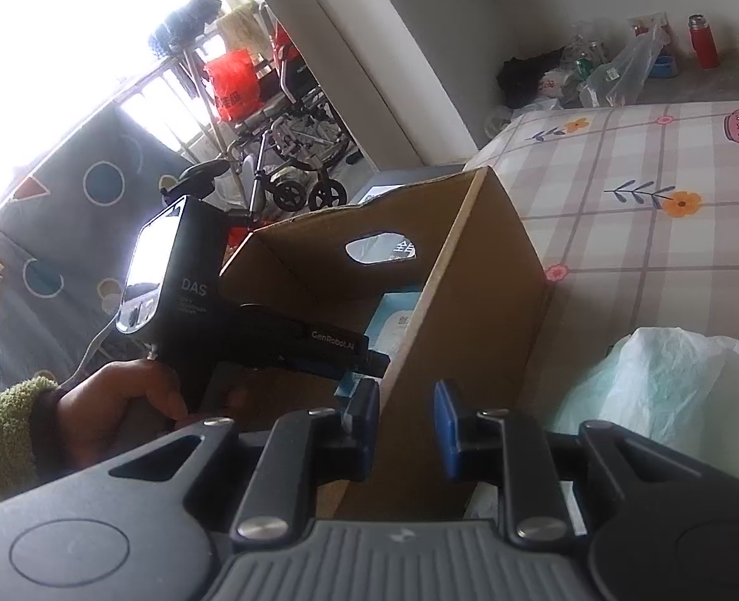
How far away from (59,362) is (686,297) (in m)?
2.443

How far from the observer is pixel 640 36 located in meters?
1.252

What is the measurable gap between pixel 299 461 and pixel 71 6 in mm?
2926

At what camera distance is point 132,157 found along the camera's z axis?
211.3cm

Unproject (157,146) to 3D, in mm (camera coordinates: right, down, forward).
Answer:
(-1113, -779, 2194)

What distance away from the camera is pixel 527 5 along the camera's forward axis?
1528 mm

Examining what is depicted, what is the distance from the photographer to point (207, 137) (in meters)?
2.435

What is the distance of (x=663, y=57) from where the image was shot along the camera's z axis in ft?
4.105

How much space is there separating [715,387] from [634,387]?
0.038 meters

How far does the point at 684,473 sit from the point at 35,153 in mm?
2674

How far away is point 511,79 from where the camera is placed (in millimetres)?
1604

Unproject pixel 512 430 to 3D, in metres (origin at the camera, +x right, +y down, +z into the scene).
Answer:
(0.027, 0.025, 0.087)

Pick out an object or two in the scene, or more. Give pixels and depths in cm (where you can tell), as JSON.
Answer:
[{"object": "flowered check cloth", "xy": [712, 196], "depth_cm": 34.1}, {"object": "wheelchair", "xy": [294, 159], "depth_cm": 197.3}, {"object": "carton", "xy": [496, 286]}]

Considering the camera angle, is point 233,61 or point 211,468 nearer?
point 211,468

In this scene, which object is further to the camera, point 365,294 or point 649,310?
point 365,294

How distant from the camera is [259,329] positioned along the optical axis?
11.10 inches

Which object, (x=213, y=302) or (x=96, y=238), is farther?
(x=96, y=238)

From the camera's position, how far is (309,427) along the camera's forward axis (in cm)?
9.0
